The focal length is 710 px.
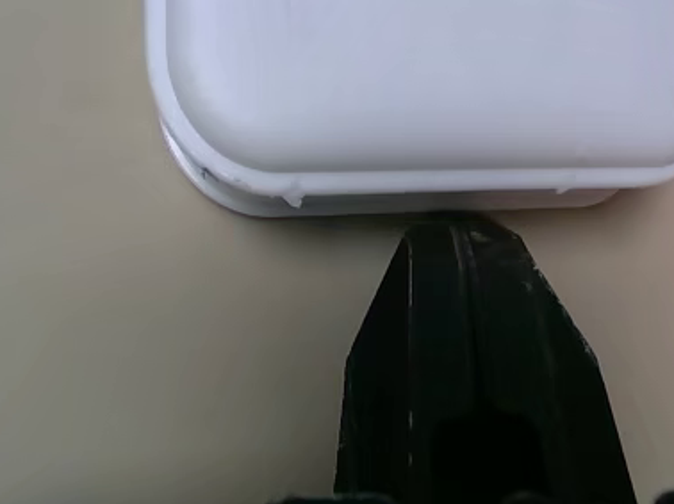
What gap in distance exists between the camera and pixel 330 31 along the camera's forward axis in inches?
3.49

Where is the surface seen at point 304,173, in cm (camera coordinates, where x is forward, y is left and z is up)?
(9.0, 0.4, 1.0)

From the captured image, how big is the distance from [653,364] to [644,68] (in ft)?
0.183

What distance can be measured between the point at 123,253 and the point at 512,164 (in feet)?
0.196

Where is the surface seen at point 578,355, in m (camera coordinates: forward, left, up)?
(0.081, -0.028, -0.012)

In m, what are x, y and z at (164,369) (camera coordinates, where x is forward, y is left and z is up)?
(0.108, 0.025, -0.017)

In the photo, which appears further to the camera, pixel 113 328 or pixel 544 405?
pixel 113 328

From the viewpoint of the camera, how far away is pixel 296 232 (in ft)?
0.375

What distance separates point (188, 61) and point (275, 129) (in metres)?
0.014

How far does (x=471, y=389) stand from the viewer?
0.075 m

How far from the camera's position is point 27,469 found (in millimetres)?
103

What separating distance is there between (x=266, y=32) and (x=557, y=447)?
5.9 centimetres

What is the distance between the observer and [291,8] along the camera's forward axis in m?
0.088

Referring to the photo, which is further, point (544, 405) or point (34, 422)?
point (34, 422)

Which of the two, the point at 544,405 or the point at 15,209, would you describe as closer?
the point at 544,405

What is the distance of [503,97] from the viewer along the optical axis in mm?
91

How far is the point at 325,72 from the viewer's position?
0.088m

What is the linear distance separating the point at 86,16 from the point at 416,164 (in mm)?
62

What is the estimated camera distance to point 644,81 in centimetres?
9.5

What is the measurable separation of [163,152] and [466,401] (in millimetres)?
65

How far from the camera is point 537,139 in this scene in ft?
0.304
